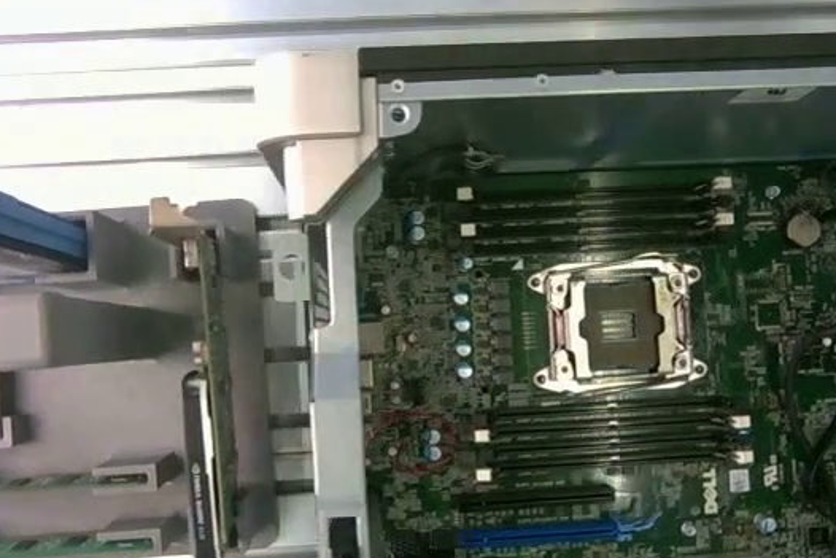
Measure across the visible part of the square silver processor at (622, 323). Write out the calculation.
Real size ≈ 8.3 cm
Edges: (548, 328), (688, 319)
Apparent size = √((688 - 548)² + (328 - 319)²) = 140 px
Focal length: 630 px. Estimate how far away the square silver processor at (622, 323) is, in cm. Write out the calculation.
Depth = focal length · real size / apparent size = 630 · 8.3 / 140 = 37.4 cm
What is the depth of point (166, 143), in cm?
38.1
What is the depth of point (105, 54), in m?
0.382
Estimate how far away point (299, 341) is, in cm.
38.1
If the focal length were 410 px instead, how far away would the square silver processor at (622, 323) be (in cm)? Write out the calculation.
Depth = focal length · real size / apparent size = 410 · 8.3 / 140 = 24.3 cm
